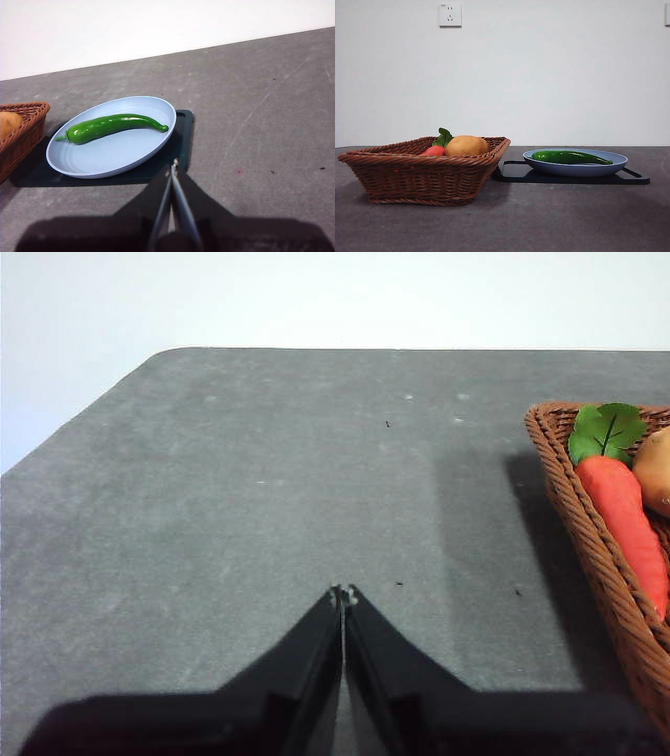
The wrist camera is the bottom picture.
Q1. For this image, determine the depth of the orange carrot at column 622, row 519.
A1. 288 mm

Q2. Please compare the spot at pixel column 611, row 475 and the spot at pixel column 186, row 413 and say which is nearer to the camera.
A2. the spot at pixel column 611, row 475

Q3. Need to know the nearer one: the spot at pixel column 11, row 703 or the spot at pixel column 359, row 393.
A3. the spot at pixel column 11, row 703

Q4. From the camera's point of view, is the spot at pixel column 532, row 452 or the spot at pixel column 92, row 605 farther away?
A4. the spot at pixel column 532, row 452

Q5. Depth reading at the spot at pixel column 619, row 269?
A5. 656 mm

Q6. Based on this photo, what's the distance between the orange carrot at column 622, row 519 and the spot at pixel column 359, row 393?
A6. 352 mm

